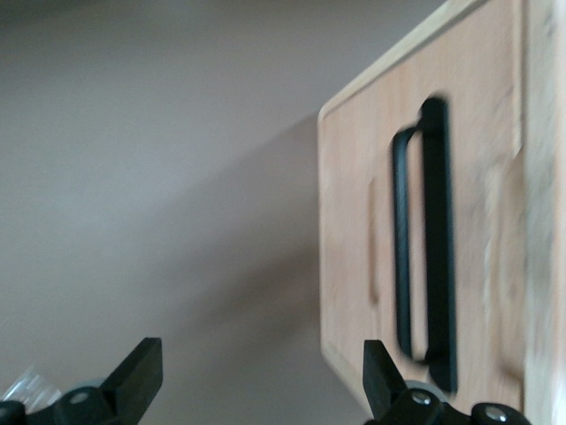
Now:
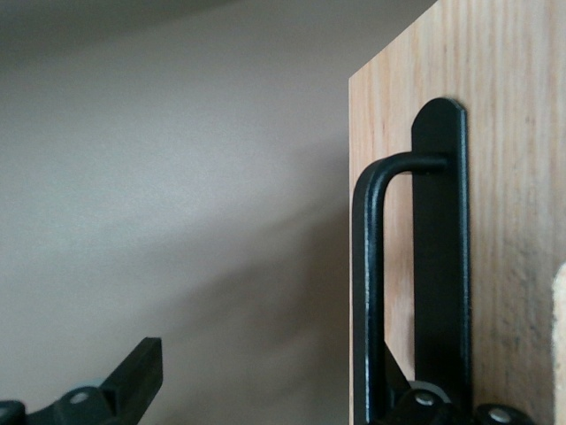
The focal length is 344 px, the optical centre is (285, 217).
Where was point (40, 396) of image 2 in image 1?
out of view
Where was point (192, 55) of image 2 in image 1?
[51, 52]
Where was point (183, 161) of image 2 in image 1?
[48, 144]
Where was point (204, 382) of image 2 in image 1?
[76, 333]
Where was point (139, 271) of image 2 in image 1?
[10, 239]
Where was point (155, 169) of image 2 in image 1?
[21, 151]
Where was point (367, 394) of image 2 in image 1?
on the gripper
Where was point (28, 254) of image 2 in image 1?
out of view
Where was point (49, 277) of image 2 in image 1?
out of view
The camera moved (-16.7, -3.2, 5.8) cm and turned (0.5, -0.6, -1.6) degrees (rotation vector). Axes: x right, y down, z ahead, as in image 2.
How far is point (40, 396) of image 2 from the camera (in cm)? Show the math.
Same point in image 1: out of view, so can't triangulate
Depth by eye ~ 31.4 cm
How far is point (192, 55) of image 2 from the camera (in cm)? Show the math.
Same point in image 1: (51, 52)
Lens distortion: small
With the camera's turn undone = (51, 52) rotated by (-0.5, 0.6, 1.6) degrees = (62, 50)
Disparity in x = 62 - 192 = -130 px
Pixels from centre = 62 - 285 = -223 px
Depth = (focal length * move right - pixels from centre * move ahead) / disparity = (344 * (-16.7) - (-223) * 5.8) / (-130) = (-5744.8 - (-1293.4)) / (-130) = -4451.4 / (-130) = 34.2 cm
